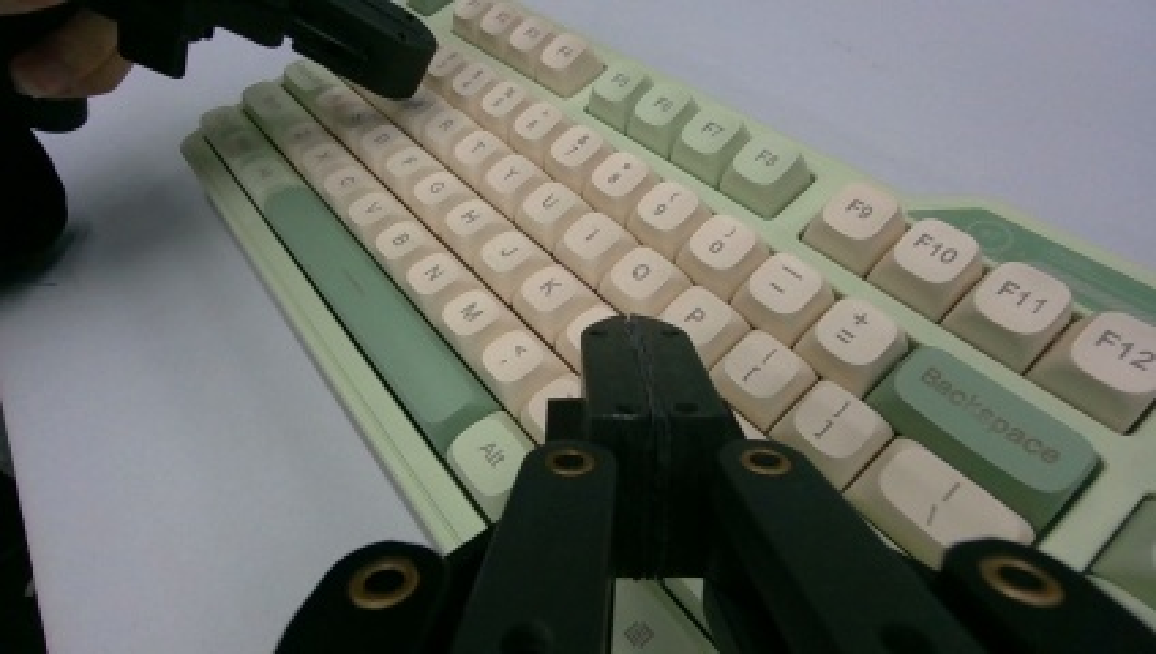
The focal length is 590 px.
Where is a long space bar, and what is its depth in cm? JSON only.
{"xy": [448, 401], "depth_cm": 14.0}
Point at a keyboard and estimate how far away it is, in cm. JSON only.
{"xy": [554, 197], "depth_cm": 16.9}
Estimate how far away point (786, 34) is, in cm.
25.0
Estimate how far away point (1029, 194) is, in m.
0.182
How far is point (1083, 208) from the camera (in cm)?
17.5
